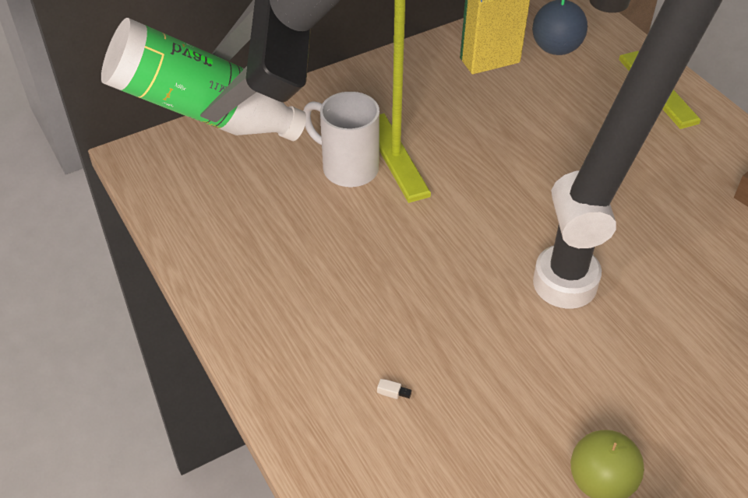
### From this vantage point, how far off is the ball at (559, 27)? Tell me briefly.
It's 44.6 in away.

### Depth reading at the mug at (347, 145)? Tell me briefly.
Maybe 45.1 in.

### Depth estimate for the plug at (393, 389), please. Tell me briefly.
It's about 38.8 in away.

